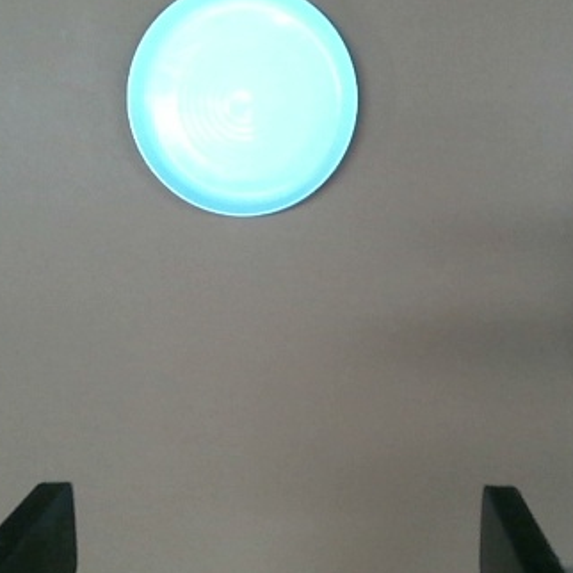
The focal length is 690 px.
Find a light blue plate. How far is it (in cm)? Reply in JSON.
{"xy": [241, 96], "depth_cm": 56.6}
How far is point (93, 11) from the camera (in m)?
0.563
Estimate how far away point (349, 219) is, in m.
0.583
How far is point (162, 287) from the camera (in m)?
0.594
